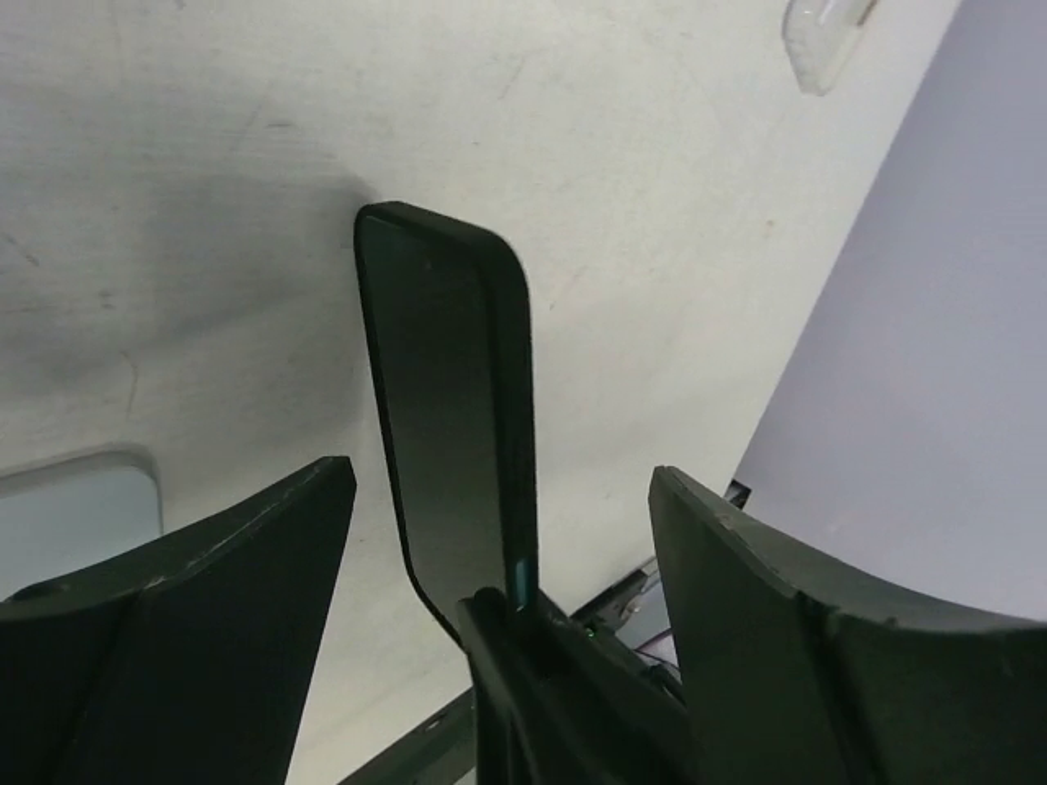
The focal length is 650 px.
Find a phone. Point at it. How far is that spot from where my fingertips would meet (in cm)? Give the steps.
Where the fingertips would meet: pixel (498, 474), depth ≈ 14.9 cm
Phone: pixel (442, 282), depth ≈ 15.2 cm
Ahead = object depth - fingertip depth = 15.2 - 14.9 = 0.3 cm
Right of the fingertips ≈ -1.3 cm
Down from the fingertips ≈ -4.5 cm
Total distance = √(ahead² + right² + down²) = √(0.3² + (-1.3)² + (-4.5)²) = 4.7 cm
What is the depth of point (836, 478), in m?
0.660
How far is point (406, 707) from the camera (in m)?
0.383
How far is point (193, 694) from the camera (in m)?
0.080
